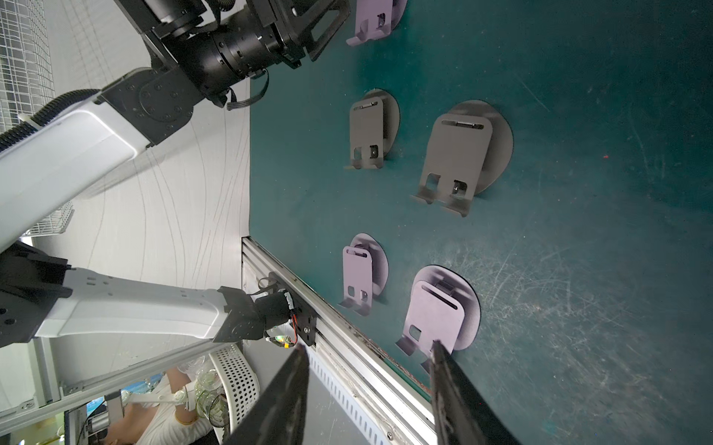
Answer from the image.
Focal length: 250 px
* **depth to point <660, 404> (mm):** 169
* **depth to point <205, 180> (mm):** 636
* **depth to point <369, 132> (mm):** 325
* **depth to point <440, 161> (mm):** 250
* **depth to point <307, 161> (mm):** 468
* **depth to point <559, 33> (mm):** 195
